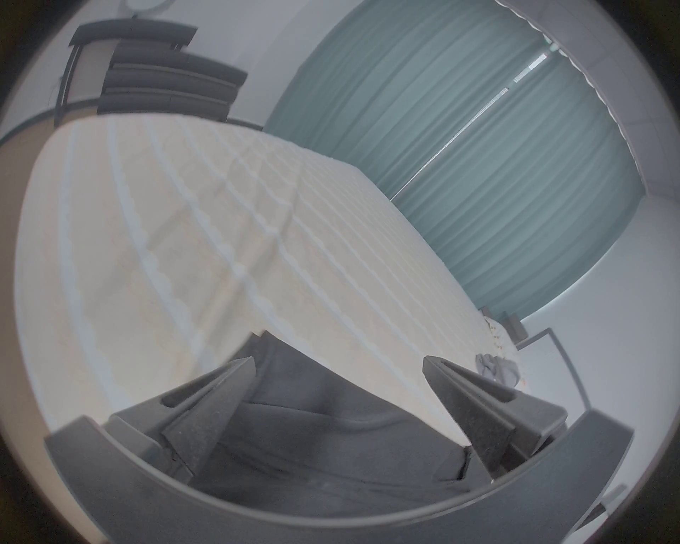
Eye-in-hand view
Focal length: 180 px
estimated depth of the spot at pixel column 237, row 165 ... 294 millimeters.
estimated depth of the spot at pixel column 457, row 181 ... 1202 millimeters.
estimated depth of the spot at pixel column 187, row 184 ... 193 millimeters.
estimated depth of the spot at pixel column 218, row 358 ... 125 millimeters.
estimated depth of the spot at pixel column 419, row 185 ... 1337 millimeters.
estimated depth of the spot at pixel column 192, row 402 ... 44 millimeters.
sensor-to-spot at pixel column 295, row 379 distance ... 151 millimeters.
